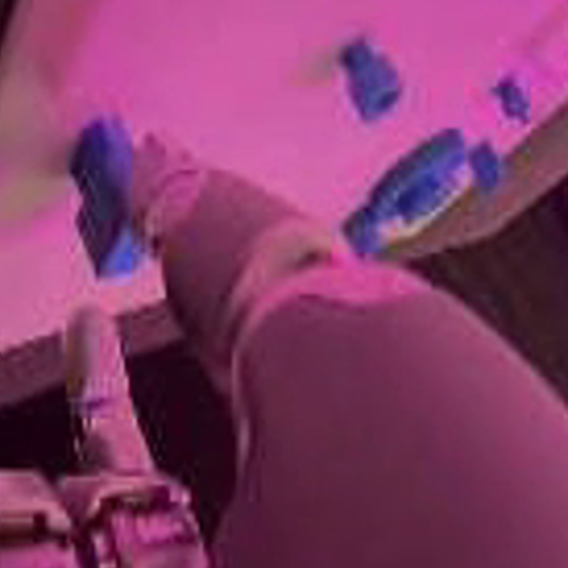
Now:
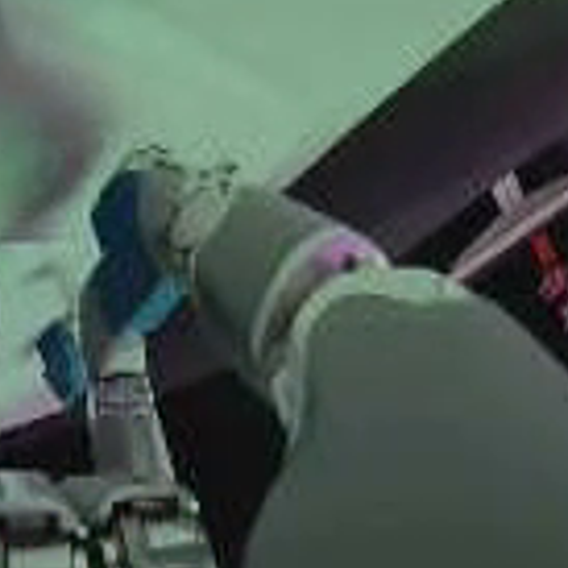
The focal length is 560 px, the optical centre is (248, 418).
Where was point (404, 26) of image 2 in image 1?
out of view
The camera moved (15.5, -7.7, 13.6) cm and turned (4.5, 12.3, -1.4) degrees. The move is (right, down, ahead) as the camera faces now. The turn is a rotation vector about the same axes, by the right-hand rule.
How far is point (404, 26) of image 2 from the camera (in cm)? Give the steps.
In image 1: out of view, so can't triangulate
Depth ≈ 15.5 cm
